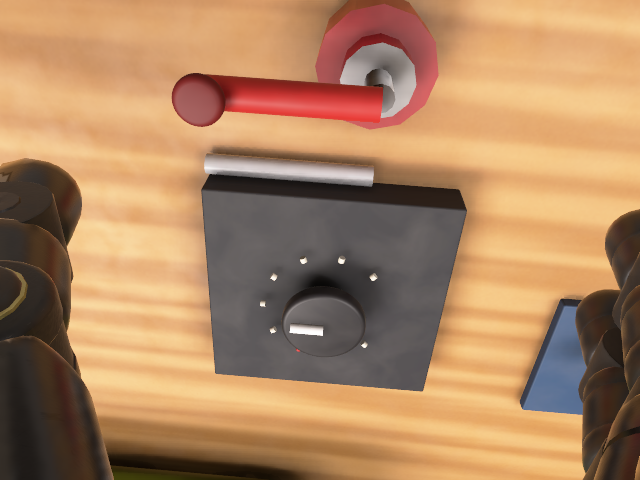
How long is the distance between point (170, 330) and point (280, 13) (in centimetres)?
31.9

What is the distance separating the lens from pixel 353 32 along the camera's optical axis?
0.31 meters

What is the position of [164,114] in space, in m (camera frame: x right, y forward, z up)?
(-0.118, 0.395, 0.096)

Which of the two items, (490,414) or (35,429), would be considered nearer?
(35,429)

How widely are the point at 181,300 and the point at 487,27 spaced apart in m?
0.35

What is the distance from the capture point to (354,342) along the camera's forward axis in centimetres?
42.0

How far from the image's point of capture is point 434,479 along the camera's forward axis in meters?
0.62

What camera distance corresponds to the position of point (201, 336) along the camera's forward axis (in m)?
0.52

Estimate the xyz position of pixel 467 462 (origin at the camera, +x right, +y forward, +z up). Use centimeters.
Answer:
(17.2, 60.3, -25.9)

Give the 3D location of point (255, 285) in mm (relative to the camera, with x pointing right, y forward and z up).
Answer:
(-54, 435, -38)

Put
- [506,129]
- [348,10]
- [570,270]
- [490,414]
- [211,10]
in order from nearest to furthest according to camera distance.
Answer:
[348,10]
[211,10]
[506,129]
[570,270]
[490,414]

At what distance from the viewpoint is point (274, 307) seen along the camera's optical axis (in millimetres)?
447

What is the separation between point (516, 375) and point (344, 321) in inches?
8.81

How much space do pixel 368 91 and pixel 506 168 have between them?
19.0cm

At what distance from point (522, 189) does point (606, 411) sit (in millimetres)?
306

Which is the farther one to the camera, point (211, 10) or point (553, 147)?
point (553, 147)

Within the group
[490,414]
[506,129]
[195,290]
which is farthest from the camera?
[490,414]

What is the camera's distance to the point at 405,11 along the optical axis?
0.985 ft

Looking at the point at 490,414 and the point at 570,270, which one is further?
the point at 490,414

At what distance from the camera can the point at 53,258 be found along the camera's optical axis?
0.397 ft

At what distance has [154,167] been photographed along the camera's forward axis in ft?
1.38

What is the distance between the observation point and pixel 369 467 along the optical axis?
62.0 centimetres

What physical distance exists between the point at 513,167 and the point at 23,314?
0.38 meters
